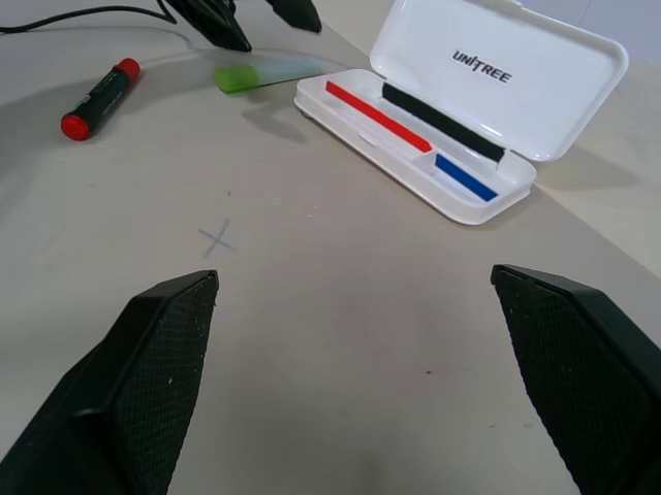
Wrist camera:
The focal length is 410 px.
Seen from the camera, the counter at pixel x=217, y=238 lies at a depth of 22.3 centimeters.
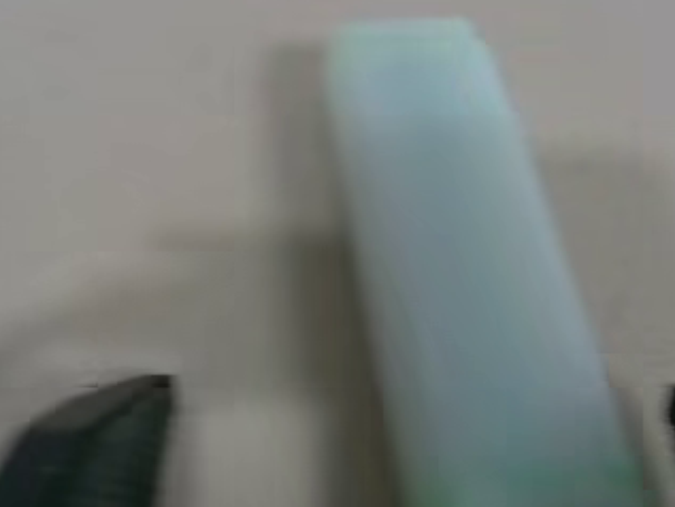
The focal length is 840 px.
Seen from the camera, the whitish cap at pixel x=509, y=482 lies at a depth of 8.3 centimeters.
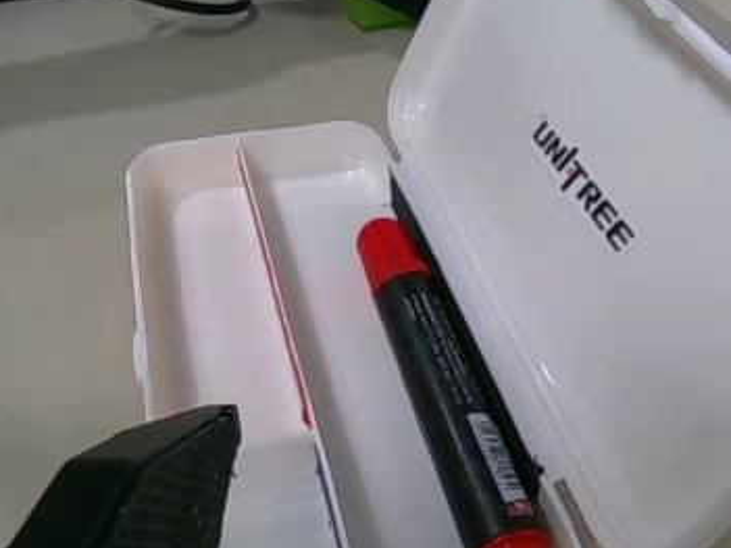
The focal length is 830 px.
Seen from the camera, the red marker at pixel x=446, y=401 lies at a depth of 19.4 centimeters.
